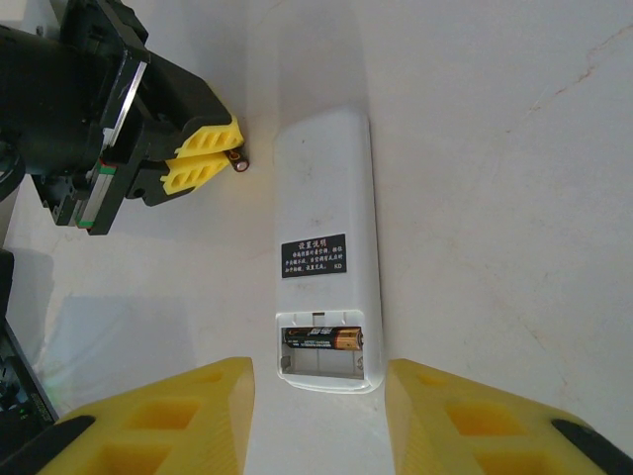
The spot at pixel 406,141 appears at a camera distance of 18 cm.
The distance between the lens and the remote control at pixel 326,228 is 18 cm.
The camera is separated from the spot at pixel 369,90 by 20 cm.
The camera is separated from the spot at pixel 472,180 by 16 cm.
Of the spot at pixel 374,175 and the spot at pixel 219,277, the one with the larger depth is the spot at pixel 219,277.
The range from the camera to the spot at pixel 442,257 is 16 cm.
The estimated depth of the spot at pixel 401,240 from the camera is 17 cm.
